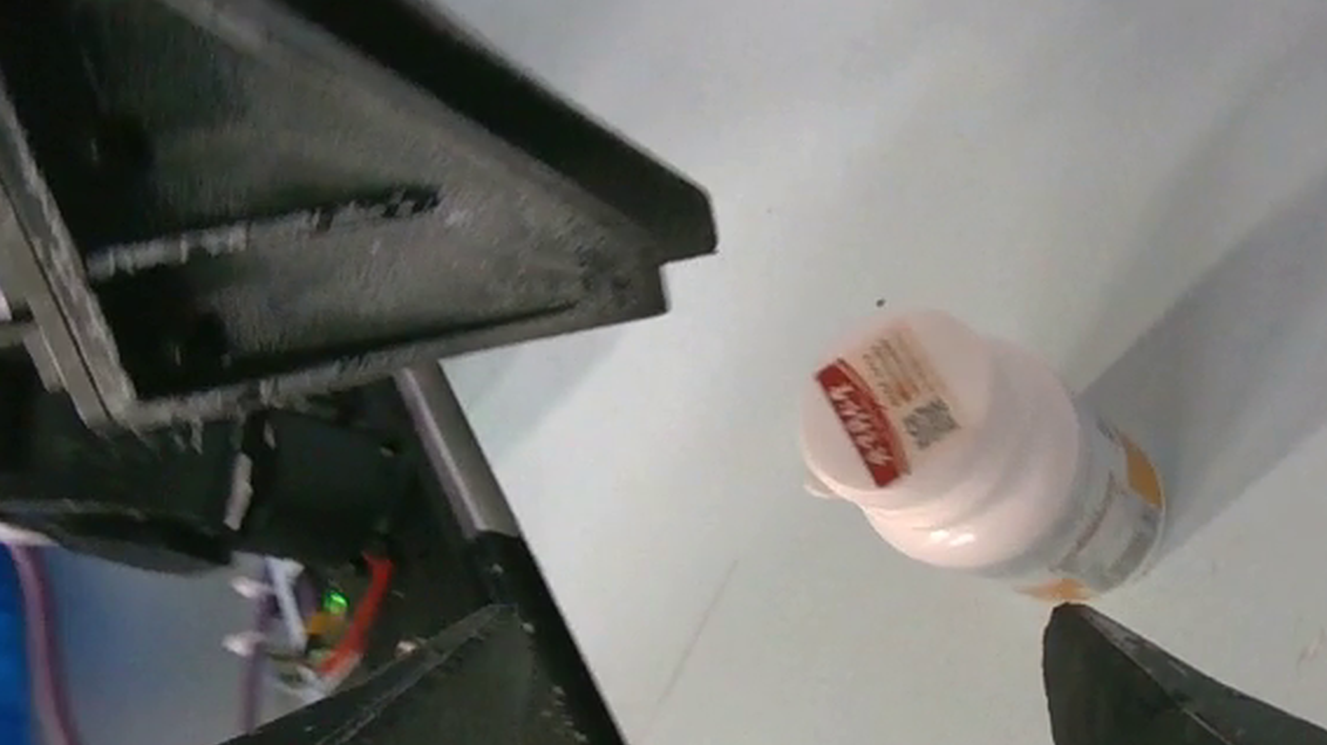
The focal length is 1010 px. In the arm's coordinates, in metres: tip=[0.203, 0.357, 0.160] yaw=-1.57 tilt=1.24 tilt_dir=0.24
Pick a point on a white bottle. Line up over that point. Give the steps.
White bottle: pixel (997, 486)
Where the gripper would land: (1097, 701)
Offset right in the picture ≈ 0.015 m (measured in the arm's xy plane; from this camera angle, the point appears left of the landing spot)
Offset up in the picture ≈ 0.031 m
Picture right, in the arm's axes = (cos(yaw), sin(yaw)) = (cos(-1.57), sin(-1.57)) = (0.001, -1.000)
Picture up, in the arm's axes = (-sin(yaw), cos(yaw)) = (1.000, 0.001)
Move = offset right × picture right + offset up × picture up = 0.015 × (0.001, -1.000) + 0.031 × (1.000, 0.001) = (0.031, -0.015) m
Goal = tip + move = (0.203, 0.357) + (0.031, -0.015) = (0.234, 0.342) m
Distance to move = √(0.031² + (-0.015)²) = 0.034 m
Lined up to begin with (within 0.02 m)? 0.034 ≥ 0.02, so no
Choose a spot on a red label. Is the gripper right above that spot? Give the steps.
Red label: pixel (859, 411)
Where the gripper would land: (1097, 701)
Offset right in the picture ≈ -0.005 m
Offset up in the picture ≈ 0.045 m
Picture right, in the arm's axes = (cos(yaw), sin(yaw)) = (cos(-1.57), sin(-1.57)) = (0.001, -1.000)
Picture up, in the arm's axes = (-sin(yaw), cos(yaw)) = (1.000, 0.001)
Move = offset right × picture right + offset up × picture up = -0.005 × (0.001, -1.000) + 0.045 × (1.000, 0.001) = (0.045, 0.005) m
Goal = tip + move = (0.203, 0.357) + (0.045, 0.005) = (0.248, 0.362) m
Distance to move = √(0.045² + 0.005²) = 0.045 m
Lined up (within 0.02 m)? 0.045 ≥ 0.02, so no
